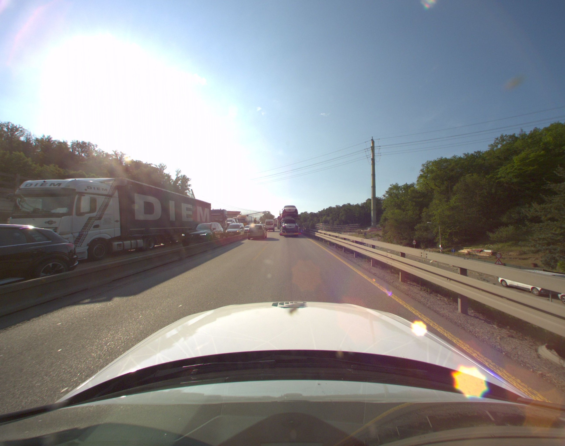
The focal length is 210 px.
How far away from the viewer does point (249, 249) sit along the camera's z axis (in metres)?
13.0

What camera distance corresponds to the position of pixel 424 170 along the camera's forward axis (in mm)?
64927

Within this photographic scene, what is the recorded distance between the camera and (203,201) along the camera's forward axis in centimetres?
2214

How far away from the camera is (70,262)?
565 centimetres

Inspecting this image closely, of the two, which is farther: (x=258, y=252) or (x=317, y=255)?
(x=258, y=252)

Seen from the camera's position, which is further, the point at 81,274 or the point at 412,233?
the point at 412,233

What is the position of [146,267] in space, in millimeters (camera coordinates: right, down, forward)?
(-4749, 1541, 7193)

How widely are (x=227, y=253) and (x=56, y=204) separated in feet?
25.8

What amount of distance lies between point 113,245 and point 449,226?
59.2 metres

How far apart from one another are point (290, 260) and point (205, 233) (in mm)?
9023

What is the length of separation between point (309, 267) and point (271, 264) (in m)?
1.44

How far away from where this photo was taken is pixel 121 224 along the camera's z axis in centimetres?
1103

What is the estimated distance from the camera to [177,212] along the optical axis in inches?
658

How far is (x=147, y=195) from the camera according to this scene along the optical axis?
42.8ft

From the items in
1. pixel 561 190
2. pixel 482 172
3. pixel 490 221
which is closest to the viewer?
pixel 561 190

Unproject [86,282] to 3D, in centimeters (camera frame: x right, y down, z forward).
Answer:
(-485, 147, 513)

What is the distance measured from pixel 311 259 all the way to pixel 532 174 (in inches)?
2737

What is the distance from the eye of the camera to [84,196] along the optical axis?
8846 mm

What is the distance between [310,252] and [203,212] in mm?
15144

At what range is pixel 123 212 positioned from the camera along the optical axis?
11.1 meters

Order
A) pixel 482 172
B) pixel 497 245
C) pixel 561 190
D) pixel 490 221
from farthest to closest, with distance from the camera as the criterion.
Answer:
pixel 482 172
pixel 490 221
pixel 497 245
pixel 561 190

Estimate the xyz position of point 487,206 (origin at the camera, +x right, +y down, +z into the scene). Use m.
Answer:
(44.01, -3.20, 46.28)

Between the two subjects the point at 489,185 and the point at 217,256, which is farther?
the point at 489,185
